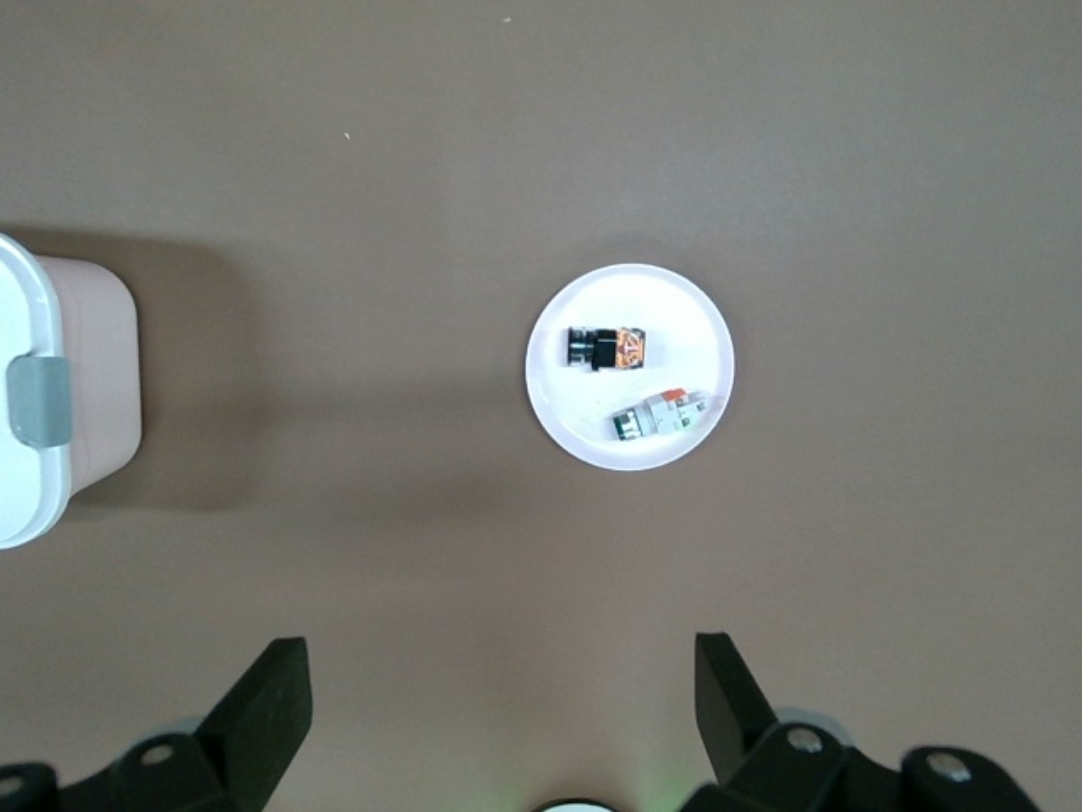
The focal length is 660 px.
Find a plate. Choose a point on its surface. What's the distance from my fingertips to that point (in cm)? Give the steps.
Where the fingertips would meet: at (501, 646), depth ≈ 16.4 cm
Plate: at (648, 296), depth ≈ 58.3 cm
Ahead = object depth - fingertip depth = 58.3 - 16.4 = 41.9 cm
Right of the fingertips ≈ 10.3 cm
Down from the fingertips ≈ -15.9 cm
Total distance = √(ahead² + right² + down²) = √(41.9² + 10.3² + (-15.9)²) = 46.0 cm
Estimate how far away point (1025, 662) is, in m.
0.641
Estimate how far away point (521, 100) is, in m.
0.560
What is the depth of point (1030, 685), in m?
0.646
